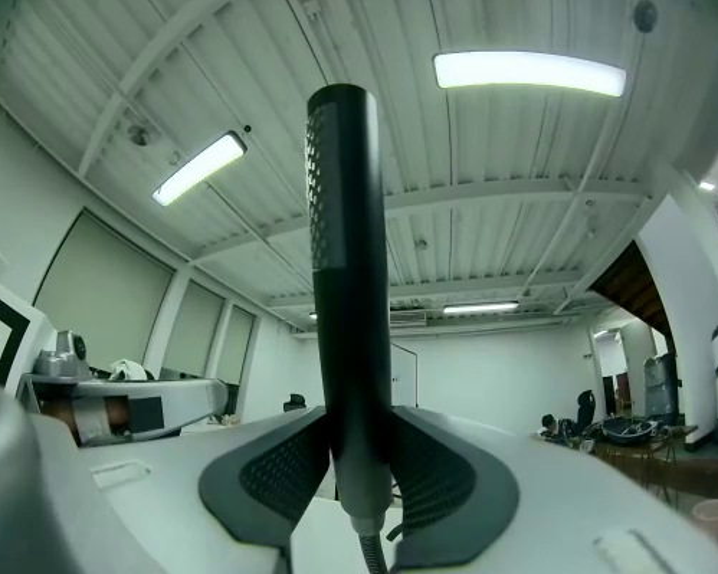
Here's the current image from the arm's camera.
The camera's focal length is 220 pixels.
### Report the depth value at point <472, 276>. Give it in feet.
9.7 feet, roughly.

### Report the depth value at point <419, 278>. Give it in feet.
10.2 feet, roughly.

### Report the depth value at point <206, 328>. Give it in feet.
10.1 feet, roughly.

